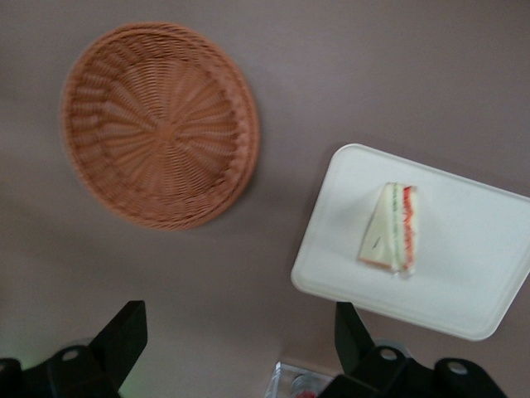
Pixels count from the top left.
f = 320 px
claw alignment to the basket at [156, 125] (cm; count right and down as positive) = (-16, -12)
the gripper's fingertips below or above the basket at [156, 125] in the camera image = below
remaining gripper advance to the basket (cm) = 36
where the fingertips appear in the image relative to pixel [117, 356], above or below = above
